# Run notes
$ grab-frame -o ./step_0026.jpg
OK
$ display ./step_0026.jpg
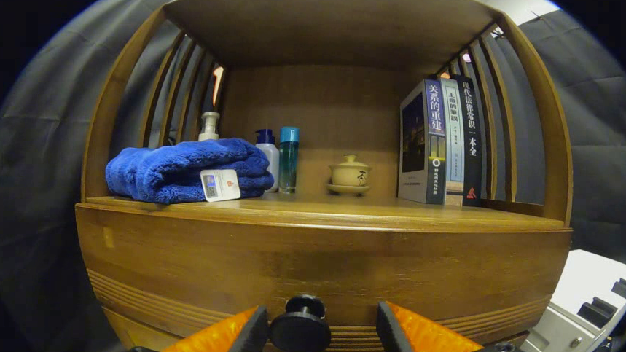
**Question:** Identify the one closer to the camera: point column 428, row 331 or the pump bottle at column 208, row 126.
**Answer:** point column 428, row 331

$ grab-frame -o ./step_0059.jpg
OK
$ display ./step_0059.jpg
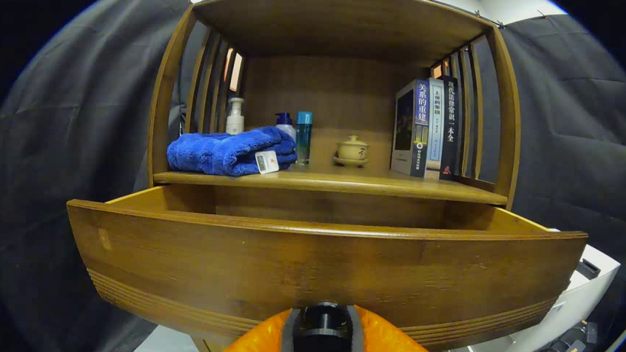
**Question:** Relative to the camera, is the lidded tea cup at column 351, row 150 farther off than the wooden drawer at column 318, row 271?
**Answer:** Yes.

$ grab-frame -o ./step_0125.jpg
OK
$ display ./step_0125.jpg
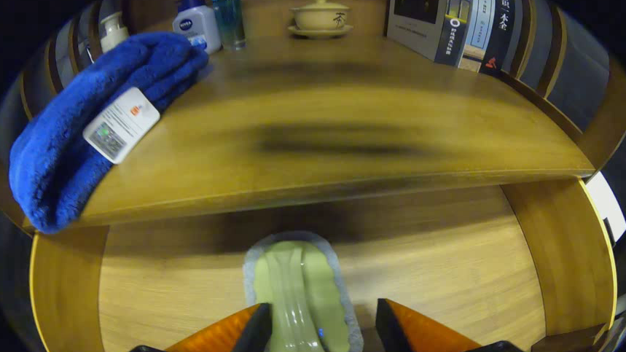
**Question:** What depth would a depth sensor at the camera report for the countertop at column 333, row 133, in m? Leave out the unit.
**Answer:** 0.112

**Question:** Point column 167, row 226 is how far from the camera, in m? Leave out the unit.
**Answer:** 0.215

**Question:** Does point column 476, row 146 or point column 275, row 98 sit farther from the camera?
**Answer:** point column 275, row 98

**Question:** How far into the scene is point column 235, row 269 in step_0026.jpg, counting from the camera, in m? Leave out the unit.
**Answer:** 0.160

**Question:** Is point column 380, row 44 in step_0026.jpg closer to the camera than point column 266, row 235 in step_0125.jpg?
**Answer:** No.

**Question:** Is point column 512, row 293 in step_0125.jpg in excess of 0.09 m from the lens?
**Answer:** Yes.

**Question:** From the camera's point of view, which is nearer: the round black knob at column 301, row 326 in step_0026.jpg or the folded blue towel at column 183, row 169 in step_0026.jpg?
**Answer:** round black knob

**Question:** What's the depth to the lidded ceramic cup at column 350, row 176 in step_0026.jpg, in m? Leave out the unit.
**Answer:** 0.446

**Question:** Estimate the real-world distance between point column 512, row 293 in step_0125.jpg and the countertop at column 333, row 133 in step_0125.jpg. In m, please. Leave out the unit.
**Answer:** 0.243

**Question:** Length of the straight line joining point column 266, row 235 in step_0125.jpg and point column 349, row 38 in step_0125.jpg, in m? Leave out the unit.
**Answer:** 0.322

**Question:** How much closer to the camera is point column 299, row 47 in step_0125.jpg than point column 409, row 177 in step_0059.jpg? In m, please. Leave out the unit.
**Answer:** 0.190

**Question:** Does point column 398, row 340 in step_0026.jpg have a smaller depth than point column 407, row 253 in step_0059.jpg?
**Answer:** Yes.

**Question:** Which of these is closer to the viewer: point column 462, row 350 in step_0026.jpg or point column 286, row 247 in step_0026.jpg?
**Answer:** point column 462, row 350 in step_0026.jpg

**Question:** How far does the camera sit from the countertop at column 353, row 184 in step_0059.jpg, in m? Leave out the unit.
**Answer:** 0.298

